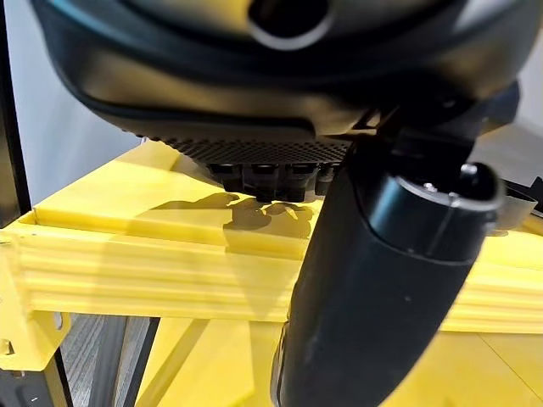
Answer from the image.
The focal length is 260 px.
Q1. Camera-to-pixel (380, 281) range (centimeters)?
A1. Approximately 5.3 cm.

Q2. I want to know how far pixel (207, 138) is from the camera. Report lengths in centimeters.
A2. Approximately 6.6 cm.

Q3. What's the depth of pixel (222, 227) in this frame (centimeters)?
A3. Approximately 12.2 cm.

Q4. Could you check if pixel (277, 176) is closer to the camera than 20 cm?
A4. Yes.

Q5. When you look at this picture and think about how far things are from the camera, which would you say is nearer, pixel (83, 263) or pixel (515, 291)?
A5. Pixel (83, 263).

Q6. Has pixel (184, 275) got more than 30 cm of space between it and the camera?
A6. No.

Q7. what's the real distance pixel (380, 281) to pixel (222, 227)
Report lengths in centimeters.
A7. Approximately 8.5 cm.

